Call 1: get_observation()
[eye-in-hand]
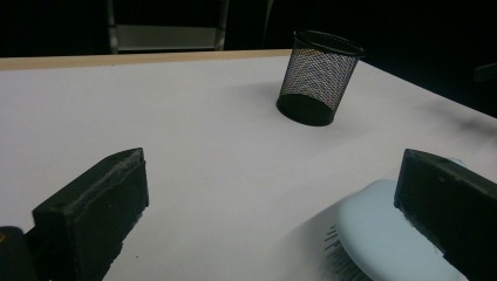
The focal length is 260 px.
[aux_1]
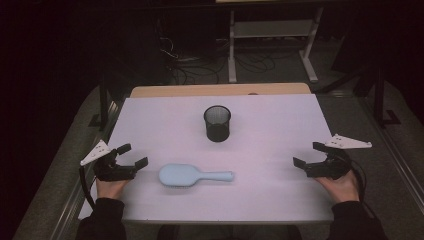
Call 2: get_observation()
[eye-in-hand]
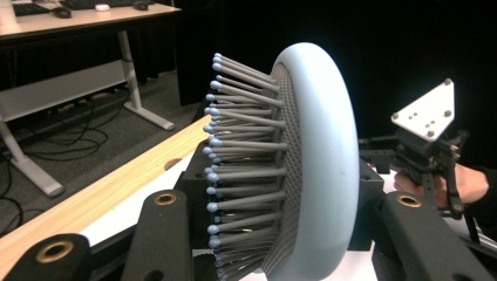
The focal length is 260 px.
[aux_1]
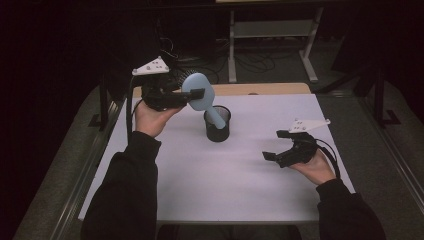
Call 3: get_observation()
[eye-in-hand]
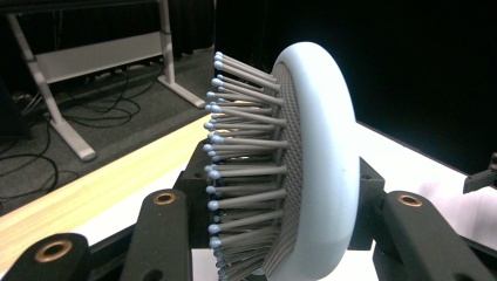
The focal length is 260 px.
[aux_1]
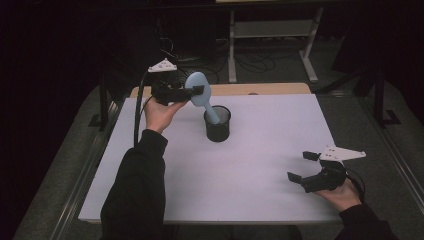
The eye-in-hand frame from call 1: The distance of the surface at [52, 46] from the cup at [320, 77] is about 1.291 meters.
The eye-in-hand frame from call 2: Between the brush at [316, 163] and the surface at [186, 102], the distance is 1.758 meters.
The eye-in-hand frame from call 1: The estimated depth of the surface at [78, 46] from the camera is 1.166 meters.
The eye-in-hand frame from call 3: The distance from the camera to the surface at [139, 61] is 1.962 meters.
